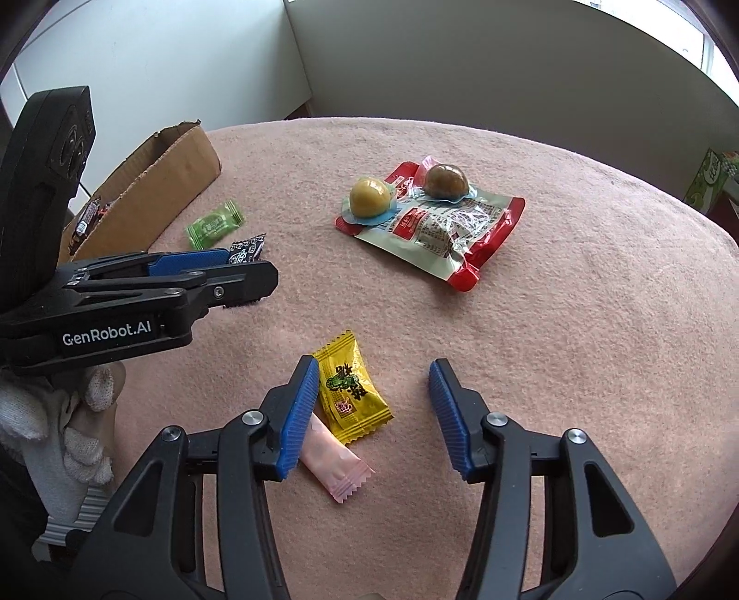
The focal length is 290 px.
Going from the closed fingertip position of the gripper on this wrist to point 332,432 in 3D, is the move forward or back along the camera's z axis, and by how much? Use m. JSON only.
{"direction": "back", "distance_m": 0.019}

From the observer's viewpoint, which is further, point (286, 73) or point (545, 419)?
point (286, 73)

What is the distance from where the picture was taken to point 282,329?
146 mm

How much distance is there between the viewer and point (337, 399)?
4.47 inches

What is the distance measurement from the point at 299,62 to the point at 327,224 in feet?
2.326

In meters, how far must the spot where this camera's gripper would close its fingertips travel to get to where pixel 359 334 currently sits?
0.019

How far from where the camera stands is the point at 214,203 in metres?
0.224

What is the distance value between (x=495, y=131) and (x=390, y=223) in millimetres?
613

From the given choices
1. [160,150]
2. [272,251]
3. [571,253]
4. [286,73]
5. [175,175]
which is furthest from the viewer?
[286,73]

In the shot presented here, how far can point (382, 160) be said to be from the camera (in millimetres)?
211

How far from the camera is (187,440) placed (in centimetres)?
6.2

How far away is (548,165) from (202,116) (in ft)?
1.891

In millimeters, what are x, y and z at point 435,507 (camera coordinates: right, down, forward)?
(27, 89, 89)

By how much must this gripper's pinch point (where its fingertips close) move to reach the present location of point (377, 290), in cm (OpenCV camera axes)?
(0.2, -3.7, 2.1)

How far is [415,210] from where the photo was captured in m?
0.159

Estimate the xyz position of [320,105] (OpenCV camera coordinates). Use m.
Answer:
(-0.147, -0.538, 0.690)

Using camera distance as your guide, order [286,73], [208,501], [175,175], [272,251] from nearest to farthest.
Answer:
1. [208,501]
2. [272,251]
3. [175,175]
4. [286,73]

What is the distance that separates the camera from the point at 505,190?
17.5cm

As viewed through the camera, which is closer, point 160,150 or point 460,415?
point 460,415

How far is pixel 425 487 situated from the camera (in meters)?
0.095

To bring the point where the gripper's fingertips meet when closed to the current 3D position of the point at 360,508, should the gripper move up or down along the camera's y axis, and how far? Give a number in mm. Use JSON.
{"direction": "down", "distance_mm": 55}

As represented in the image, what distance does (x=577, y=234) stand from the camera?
0.147 meters

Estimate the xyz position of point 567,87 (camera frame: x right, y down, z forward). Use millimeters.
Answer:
(428, -443, 380)

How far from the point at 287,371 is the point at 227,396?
38 millimetres

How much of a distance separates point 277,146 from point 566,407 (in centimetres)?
31.9

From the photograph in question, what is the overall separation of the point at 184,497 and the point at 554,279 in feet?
0.605
